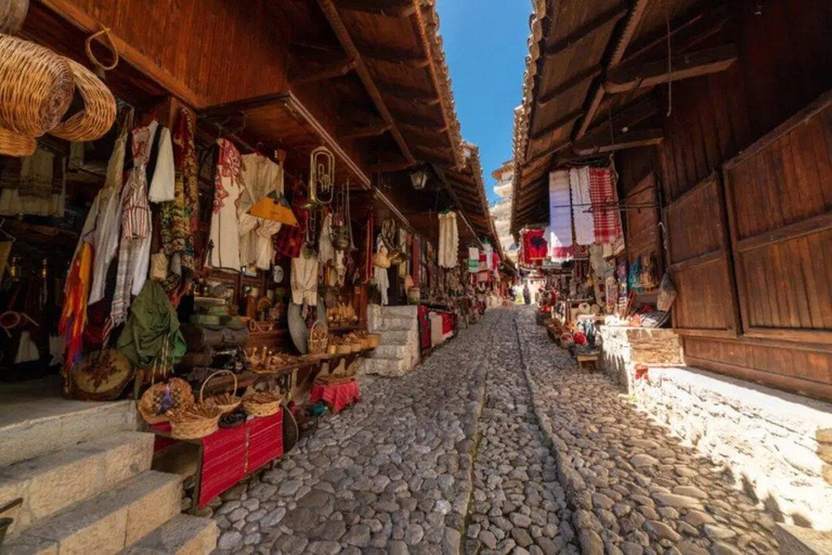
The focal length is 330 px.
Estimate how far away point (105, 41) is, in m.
2.660
